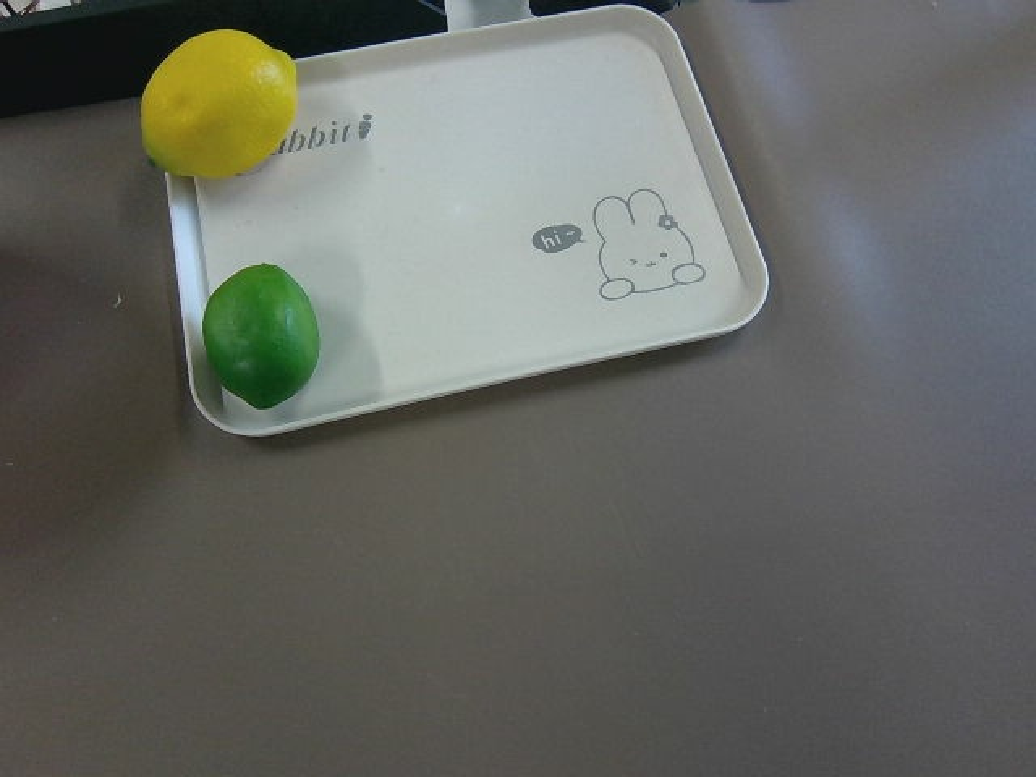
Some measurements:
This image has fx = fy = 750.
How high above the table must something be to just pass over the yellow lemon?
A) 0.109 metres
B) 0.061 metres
B
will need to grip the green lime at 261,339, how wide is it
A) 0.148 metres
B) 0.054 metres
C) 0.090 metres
B
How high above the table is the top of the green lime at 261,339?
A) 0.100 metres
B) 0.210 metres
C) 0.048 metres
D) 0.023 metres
C
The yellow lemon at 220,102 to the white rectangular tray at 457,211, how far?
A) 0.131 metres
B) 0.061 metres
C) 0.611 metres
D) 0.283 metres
A
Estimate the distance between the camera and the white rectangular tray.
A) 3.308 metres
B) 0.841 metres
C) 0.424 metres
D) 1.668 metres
C
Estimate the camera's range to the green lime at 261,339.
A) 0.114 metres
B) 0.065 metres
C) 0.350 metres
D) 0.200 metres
C
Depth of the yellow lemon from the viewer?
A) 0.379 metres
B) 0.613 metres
A
